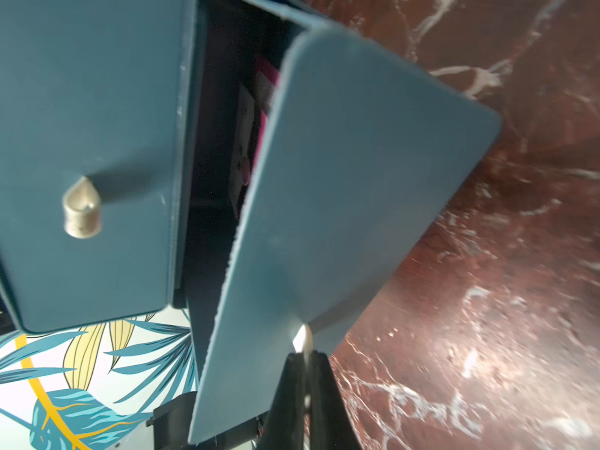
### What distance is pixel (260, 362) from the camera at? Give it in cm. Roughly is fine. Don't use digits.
eleven centimetres

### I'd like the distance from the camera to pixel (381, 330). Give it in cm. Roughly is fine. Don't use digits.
twenty-one centimetres

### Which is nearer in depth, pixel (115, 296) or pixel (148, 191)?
pixel (148, 191)

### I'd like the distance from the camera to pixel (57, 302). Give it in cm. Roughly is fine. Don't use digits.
fourteen centimetres

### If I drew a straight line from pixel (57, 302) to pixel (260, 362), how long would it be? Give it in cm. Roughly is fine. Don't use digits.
twelve centimetres

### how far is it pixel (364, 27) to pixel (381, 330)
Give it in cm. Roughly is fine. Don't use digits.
twenty-five centimetres

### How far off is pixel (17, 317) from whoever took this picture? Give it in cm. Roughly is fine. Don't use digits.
fourteen centimetres

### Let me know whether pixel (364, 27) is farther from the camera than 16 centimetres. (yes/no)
yes

